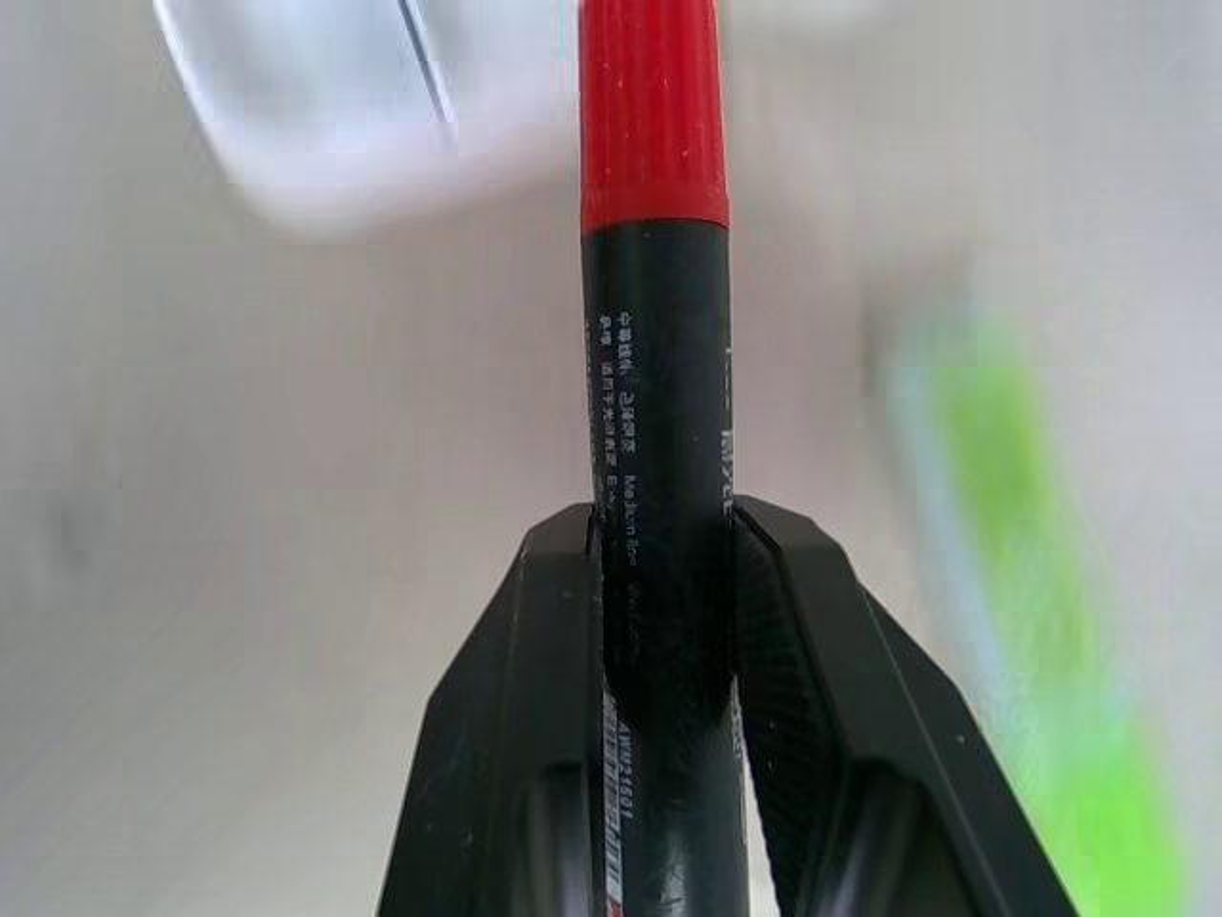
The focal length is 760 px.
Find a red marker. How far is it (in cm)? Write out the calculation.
Position in the image: (655, 209)
Opposite edges: (594, 460), (731, 456)
Size in the image = √((731 − 594)² + (460 − 456)²) = 137 px
Physical size ≈ 1.6 cm
Distance = focal length × physical size ÷ size in the image = 760 × 1.6 ÷ 137 = 8.9 cm
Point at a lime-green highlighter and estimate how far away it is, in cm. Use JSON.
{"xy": [969, 430], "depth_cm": 14.2}
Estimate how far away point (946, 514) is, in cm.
14.0
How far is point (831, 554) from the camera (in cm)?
7.6
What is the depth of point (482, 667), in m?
0.065
